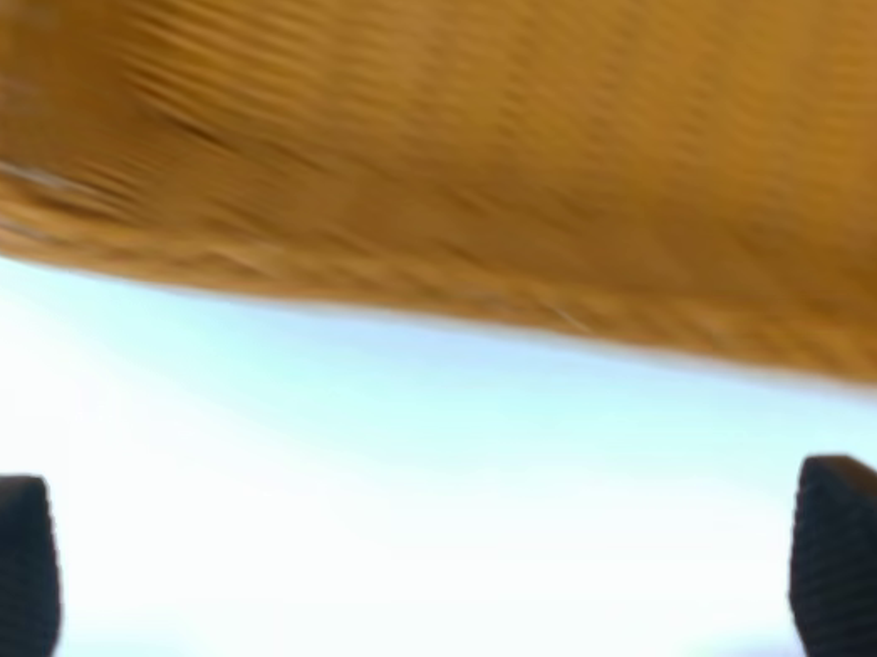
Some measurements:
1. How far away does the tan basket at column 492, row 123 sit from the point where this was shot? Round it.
About 28 cm.
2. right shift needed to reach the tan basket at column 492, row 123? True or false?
true
